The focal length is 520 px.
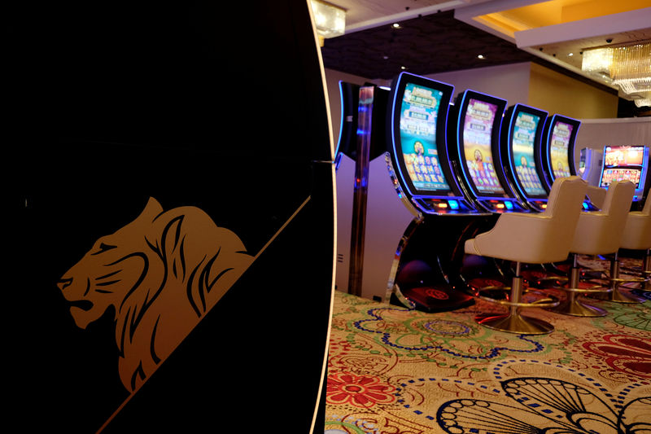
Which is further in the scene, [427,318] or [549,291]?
[549,291]

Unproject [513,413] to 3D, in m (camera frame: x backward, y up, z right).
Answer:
(-2.00, -0.76, 0.72)

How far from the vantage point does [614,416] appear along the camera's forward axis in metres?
2.01

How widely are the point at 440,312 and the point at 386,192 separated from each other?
2.96 ft

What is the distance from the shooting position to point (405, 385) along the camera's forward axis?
2.22m

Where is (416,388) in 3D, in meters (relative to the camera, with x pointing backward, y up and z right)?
(-2.19, -0.73, 0.38)

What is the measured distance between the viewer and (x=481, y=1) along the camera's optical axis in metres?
6.32

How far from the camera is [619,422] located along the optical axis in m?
1.96

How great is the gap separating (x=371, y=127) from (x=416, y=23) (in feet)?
14.1

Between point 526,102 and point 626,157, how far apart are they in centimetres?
228

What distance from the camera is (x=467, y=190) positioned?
384 cm

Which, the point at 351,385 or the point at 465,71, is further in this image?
the point at 465,71

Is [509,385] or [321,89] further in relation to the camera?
[509,385]

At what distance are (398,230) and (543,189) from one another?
2.19 meters

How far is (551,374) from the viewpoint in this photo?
2.44m

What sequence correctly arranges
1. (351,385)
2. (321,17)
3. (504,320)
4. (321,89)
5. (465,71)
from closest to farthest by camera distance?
(321,89)
(351,385)
(504,320)
(321,17)
(465,71)

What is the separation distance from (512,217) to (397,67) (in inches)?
305

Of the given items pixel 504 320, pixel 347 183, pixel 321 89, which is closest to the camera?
pixel 321 89

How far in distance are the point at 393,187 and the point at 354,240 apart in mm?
572

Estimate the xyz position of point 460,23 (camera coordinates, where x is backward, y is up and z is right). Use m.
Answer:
(-7.11, 2.66, 1.85)

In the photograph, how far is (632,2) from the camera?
6824 mm

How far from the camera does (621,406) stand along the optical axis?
2.11m

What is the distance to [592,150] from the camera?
7.65 metres
